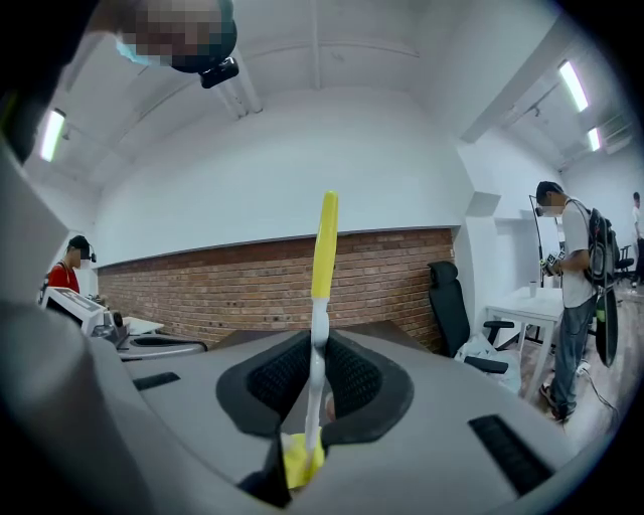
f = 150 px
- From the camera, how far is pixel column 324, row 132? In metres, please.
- 1.049 m.
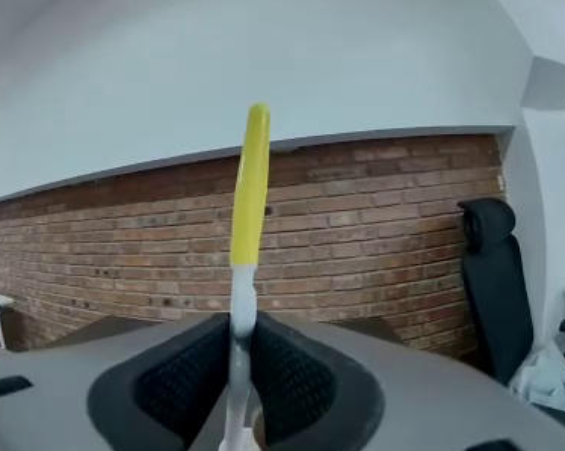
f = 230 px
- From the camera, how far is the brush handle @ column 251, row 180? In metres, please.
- 0.109 m.
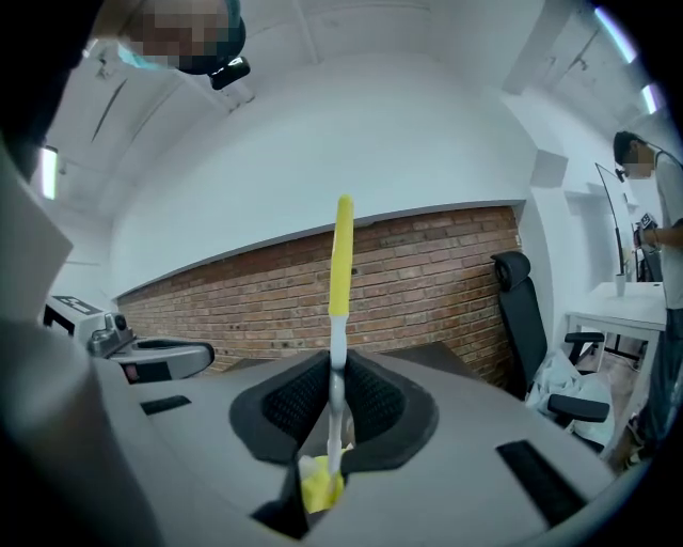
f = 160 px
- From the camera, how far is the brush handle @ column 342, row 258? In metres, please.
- 0.113 m.
